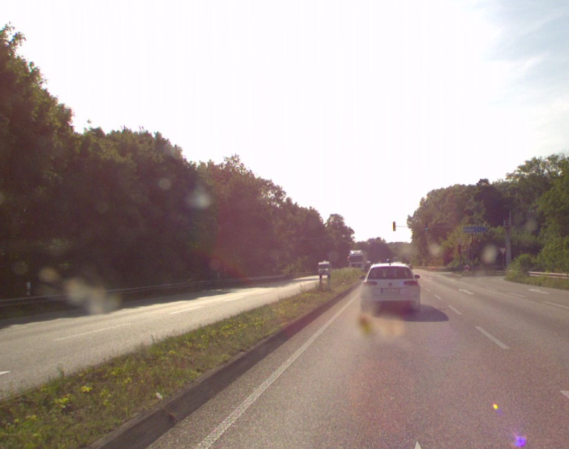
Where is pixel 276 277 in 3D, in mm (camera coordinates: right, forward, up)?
(-433, 74302, -7312)

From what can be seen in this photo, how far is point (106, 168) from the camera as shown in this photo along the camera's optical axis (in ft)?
118

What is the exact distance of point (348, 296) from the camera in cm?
2358

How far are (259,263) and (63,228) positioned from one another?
128ft

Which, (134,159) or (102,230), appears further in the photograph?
(134,159)

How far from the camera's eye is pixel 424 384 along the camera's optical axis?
6212 mm

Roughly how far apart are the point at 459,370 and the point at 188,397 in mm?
3616

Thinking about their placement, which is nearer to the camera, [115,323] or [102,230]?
[115,323]

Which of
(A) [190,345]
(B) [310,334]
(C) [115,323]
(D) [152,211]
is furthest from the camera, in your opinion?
(D) [152,211]

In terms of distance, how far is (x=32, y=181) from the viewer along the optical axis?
26733 millimetres

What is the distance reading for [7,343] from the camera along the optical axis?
42.4 feet

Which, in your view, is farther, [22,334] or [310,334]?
[22,334]

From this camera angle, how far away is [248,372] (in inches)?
293

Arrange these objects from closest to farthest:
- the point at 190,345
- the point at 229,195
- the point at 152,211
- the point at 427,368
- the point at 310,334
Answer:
the point at 427,368 → the point at 190,345 → the point at 310,334 → the point at 152,211 → the point at 229,195

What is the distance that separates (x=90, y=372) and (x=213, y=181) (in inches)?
1981

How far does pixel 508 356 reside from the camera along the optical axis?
7711 millimetres

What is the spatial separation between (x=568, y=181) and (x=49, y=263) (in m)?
38.5

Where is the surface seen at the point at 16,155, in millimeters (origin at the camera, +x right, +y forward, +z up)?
(-11234, 25783, 2859)

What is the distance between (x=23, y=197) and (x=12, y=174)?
444 cm

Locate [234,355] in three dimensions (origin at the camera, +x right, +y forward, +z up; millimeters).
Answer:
(-680, 8107, -1948)

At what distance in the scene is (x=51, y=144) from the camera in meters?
28.0

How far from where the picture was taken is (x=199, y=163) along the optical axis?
56187 mm

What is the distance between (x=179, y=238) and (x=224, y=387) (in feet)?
133
